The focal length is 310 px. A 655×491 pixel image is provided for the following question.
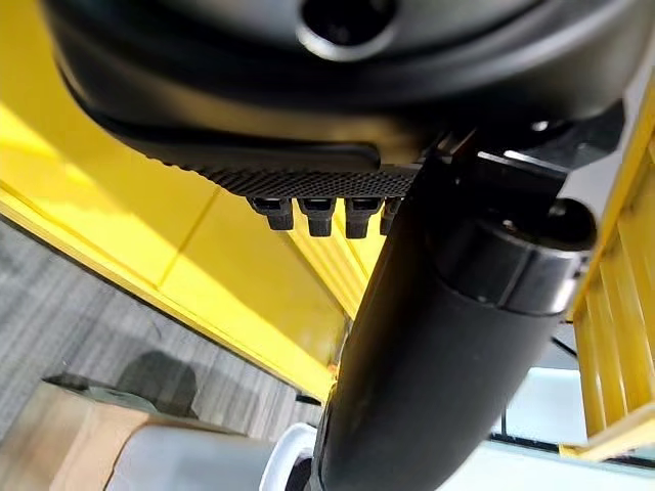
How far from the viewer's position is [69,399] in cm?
48.6

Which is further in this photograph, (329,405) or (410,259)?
(329,405)

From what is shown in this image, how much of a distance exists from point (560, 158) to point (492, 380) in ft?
0.157

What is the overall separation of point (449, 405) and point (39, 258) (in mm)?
731

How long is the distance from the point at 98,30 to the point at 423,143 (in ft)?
0.180

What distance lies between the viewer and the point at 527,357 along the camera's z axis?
7.0cm

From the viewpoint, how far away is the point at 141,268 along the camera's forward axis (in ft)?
1.667

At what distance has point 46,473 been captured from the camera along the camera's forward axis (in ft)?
1.396

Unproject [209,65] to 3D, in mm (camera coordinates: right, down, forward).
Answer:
(-21, -31, 49)

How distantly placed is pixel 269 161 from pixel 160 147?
0.074ft

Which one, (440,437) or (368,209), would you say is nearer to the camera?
(440,437)

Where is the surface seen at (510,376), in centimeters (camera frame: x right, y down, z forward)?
(3.8, 2.7, 7.0)

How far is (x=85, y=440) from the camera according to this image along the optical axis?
459 millimetres

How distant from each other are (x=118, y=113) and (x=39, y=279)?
27.39 inches

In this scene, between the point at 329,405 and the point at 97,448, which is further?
the point at 97,448

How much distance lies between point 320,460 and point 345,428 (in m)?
0.018

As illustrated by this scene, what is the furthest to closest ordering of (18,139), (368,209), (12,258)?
(12,258), (18,139), (368,209)

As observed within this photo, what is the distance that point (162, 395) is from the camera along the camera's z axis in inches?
29.32

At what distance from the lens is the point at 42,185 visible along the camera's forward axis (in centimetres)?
39.2

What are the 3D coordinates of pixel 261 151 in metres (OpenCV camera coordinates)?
(-0.017, -0.023, 0.065)

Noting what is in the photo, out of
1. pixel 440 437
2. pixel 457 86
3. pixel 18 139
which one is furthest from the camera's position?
pixel 18 139

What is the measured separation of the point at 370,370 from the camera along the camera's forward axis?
79mm

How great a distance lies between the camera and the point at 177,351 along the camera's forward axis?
781 millimetres
